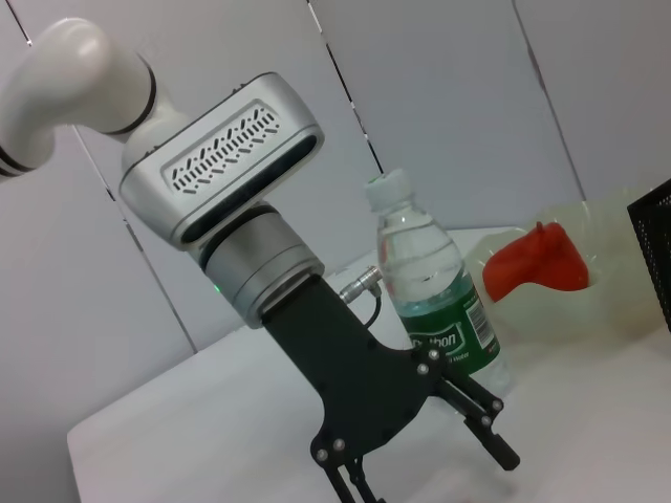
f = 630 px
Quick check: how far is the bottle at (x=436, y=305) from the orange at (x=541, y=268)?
Straight line: 14.6 cm.

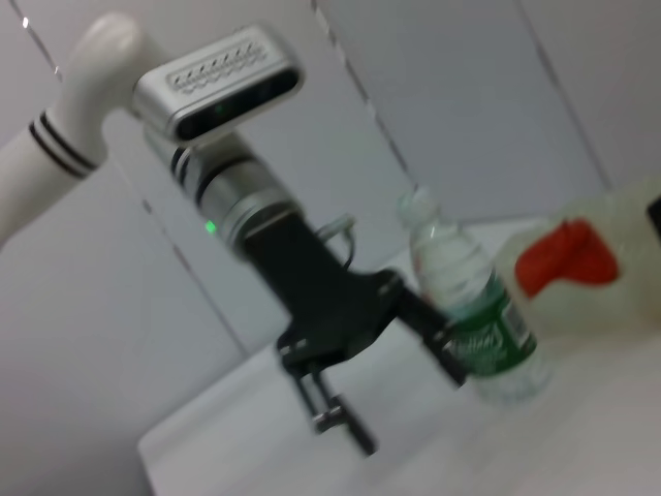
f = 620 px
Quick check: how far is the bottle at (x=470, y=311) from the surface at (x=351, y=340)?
Straight line: 11.4 cm.

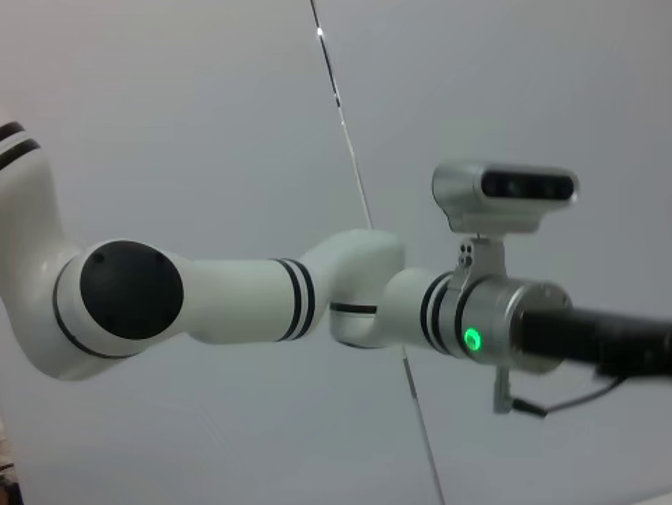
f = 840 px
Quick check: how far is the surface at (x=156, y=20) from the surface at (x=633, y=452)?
Straight line: 70.1 cm.

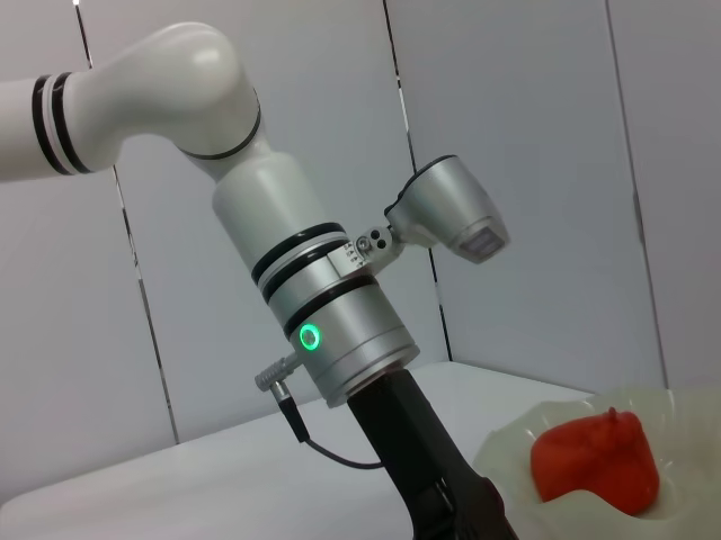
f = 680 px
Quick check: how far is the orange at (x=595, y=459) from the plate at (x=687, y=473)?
Straight line: 9.5 cm.

